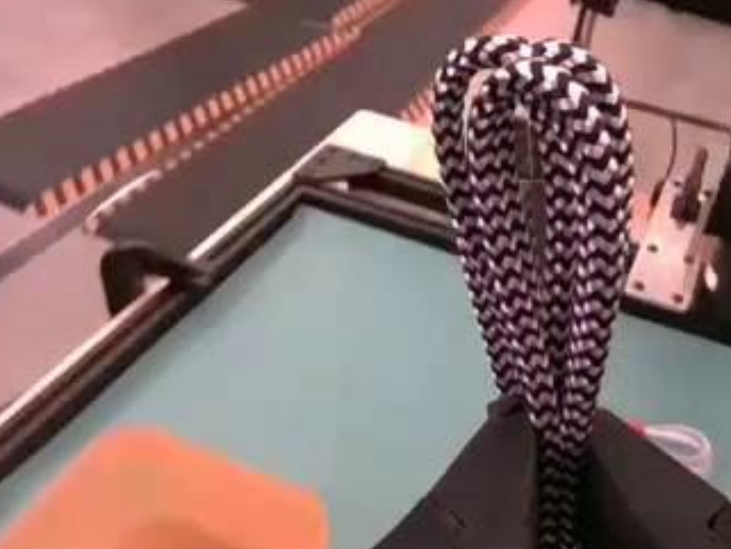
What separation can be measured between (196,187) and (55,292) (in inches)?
18.53

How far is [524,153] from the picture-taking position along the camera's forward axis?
0.282 feet

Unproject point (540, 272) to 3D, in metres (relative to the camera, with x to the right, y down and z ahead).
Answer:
(0.021, 0.000, 0.088)

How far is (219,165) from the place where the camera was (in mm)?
2176

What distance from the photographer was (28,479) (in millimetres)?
437

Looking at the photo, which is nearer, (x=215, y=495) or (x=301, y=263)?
(x=215, y=495)

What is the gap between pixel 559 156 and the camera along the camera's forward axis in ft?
0.27

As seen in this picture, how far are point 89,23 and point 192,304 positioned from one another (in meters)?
2.61

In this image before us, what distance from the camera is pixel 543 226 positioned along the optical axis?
0.284 ft

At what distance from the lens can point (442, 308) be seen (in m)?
0.54

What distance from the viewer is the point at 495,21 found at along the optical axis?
2966mm

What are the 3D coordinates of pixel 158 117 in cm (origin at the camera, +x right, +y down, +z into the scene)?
(-60.9, -47.0, 237.2)

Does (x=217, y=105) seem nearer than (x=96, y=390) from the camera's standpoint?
No

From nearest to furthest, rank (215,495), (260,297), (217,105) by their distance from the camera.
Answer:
(215,495) < (260,297) < (217,105)

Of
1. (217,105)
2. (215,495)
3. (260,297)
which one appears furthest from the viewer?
(217,105)

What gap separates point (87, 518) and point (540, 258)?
370mm

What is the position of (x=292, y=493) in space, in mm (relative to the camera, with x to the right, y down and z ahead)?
(-33, 103, 353)

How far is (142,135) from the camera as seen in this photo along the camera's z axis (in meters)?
2.29

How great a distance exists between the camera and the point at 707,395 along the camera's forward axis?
47.3 cm

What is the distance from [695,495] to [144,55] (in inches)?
110.57

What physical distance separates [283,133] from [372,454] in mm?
1945

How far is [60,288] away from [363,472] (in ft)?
5.09

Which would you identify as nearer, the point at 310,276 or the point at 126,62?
the point at 310,276
